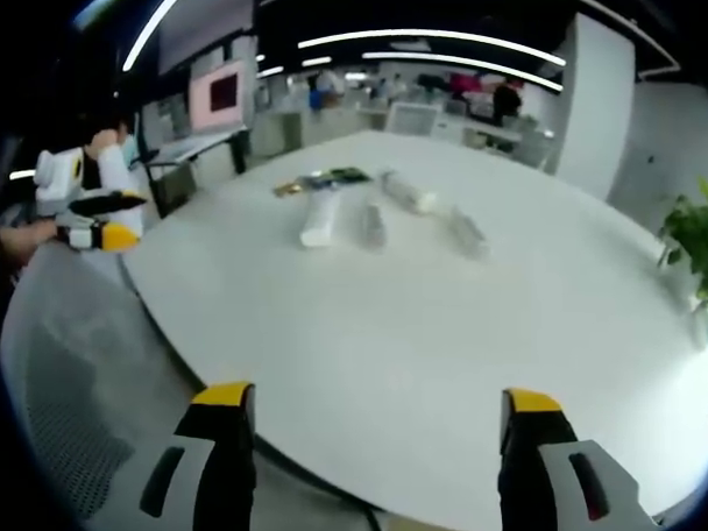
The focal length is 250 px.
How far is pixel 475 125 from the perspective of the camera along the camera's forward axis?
6.677 feet

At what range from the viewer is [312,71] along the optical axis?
3.869m

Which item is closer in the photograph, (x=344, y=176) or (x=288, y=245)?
(x=288, y=245)

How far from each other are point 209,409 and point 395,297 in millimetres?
223

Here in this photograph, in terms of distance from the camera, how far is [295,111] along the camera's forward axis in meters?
2.761

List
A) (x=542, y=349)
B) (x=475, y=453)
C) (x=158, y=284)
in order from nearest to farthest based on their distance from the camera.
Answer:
(x=475, y=453), (x=542, y=349), (x=158, y=284)

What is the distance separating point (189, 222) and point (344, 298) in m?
0.398

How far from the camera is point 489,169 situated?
2.240 feet

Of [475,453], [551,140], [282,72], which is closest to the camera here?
[475,453]

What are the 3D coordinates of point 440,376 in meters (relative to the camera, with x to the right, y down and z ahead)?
(0.076, 0.098, 0.193)

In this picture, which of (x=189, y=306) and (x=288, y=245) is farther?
(x=288, y=245)

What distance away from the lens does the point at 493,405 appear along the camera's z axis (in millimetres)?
164

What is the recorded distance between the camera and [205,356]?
20.9 cm

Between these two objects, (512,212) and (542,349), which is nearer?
(542,349)

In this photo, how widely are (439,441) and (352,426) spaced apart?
0.231 feet

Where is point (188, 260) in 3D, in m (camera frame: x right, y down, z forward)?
(-0.268, -0.011, 0.334)

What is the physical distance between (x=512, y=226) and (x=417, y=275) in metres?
0.258

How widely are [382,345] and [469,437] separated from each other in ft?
0.386

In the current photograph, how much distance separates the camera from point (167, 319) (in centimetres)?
24.3

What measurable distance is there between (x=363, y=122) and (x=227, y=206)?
2.495 metres

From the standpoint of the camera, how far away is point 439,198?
0.470 meters

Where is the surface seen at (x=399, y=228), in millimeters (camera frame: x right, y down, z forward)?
(71, -57, 377)

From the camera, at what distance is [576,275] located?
286 millimetres
